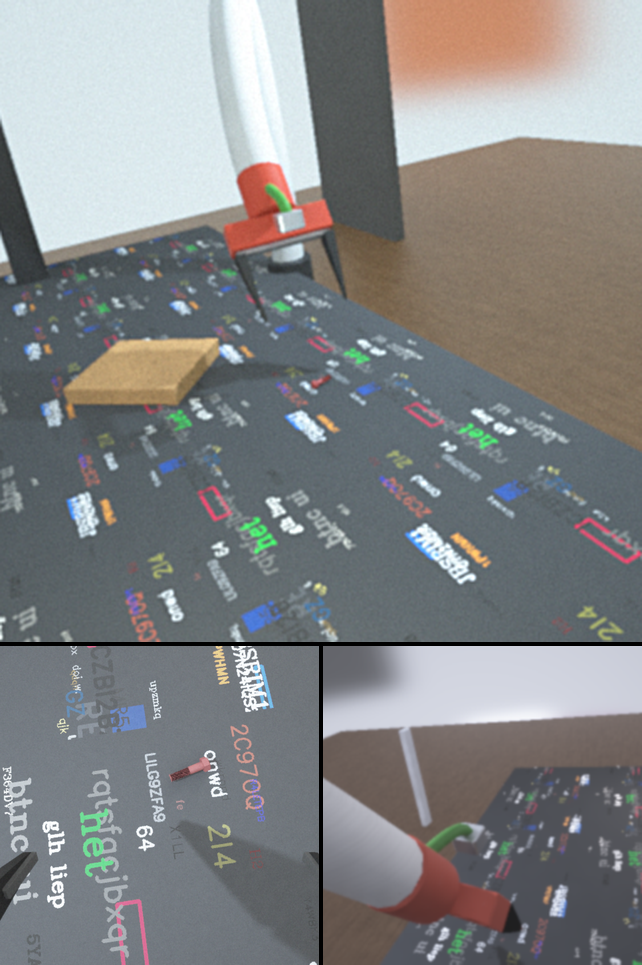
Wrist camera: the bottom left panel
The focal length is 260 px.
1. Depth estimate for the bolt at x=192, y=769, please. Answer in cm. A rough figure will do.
19 centimetres.
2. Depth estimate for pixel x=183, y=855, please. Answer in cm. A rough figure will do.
18 centimetres.
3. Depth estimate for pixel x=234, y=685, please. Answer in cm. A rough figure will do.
20 centimetres.
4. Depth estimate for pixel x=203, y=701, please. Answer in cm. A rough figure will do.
20 centimetres.
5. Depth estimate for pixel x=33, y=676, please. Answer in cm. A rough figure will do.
22 centimetres.
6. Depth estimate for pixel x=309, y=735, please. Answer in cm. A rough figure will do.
19 centimetres.
